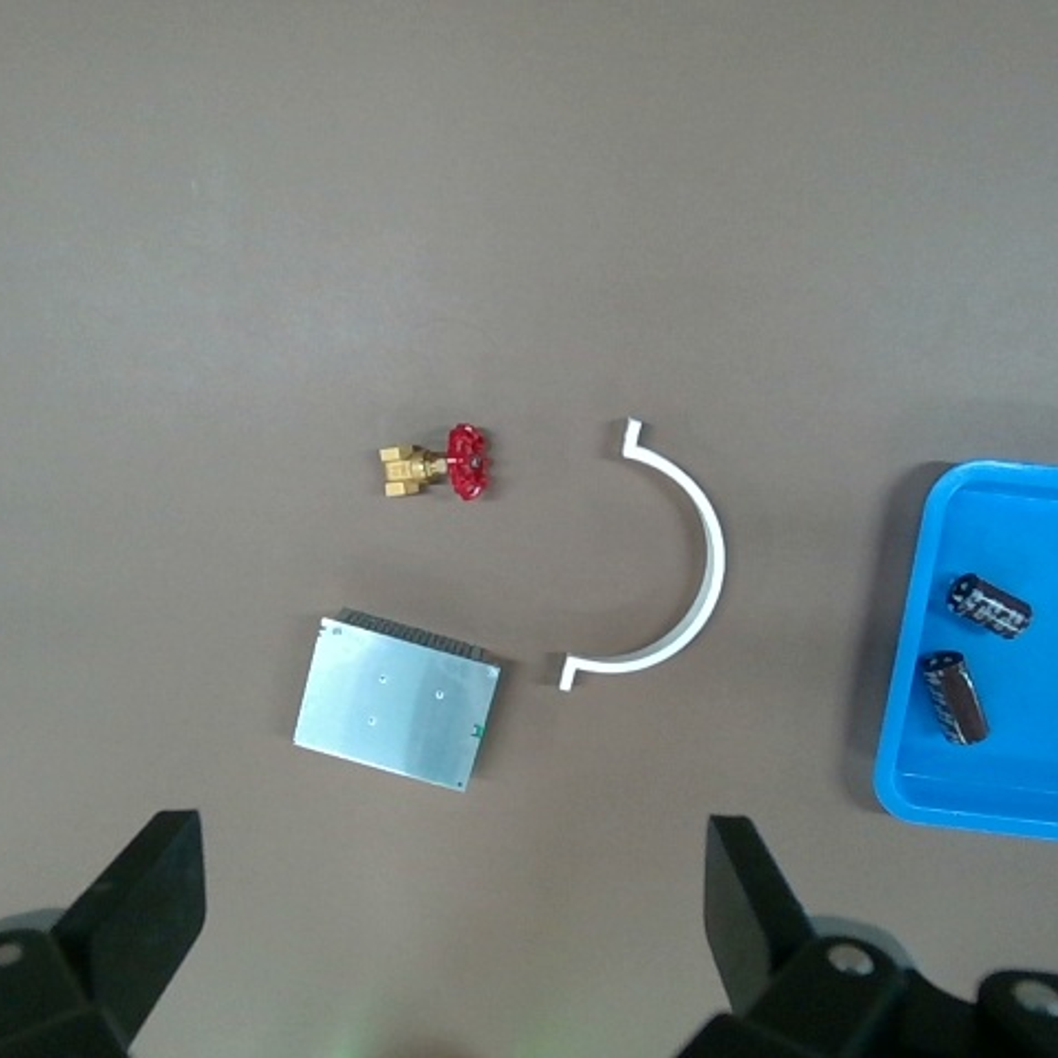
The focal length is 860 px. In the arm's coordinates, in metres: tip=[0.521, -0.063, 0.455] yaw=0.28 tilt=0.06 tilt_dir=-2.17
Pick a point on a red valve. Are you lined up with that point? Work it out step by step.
Red valve: at (468, 461)
Going straight down, the gripper lands at: (522, 544)
Error right in the picture ≈ -0.034 m
Error up in the picture ≈ 0.063 m
Picture right, in the arm's axes = (cos(yaw), sin(yaw)) = (cos(0.28), sin(0.28)) = (0.961, 0.276)
Picture up, in the arm's axes = (-sin(yaw), cos(yaw)) = (-0.276, 0.961)
Move = error right × picture right + error up × picture up = -0.034 × (0.961, 0.276) + 0.063 × (-0.276, 0.961) = (-0.050, 0.051) m
New position = tip + move = (0.521, -0.063) + (-0.050, 0.051) = (0.471, -0.012) m
Distance to move = √((-0.050)² + 0.051²) = 0.071 m
Lined up (within 0.02 m)? 0.071 ≥ 0.02, so no
